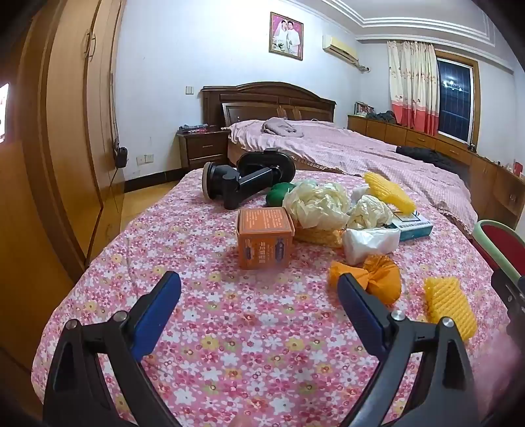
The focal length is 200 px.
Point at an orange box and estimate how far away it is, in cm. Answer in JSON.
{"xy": [265, 230], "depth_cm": 17.4}
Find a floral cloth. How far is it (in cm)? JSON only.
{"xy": [268, 346], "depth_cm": 12.2}
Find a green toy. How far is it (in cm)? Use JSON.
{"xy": [276, 194], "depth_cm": 29.3}
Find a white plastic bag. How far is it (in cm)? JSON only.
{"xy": [360, 243], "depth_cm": 18.6}
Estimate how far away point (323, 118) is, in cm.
263.1
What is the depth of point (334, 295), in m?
0.160
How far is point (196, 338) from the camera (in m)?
0.124
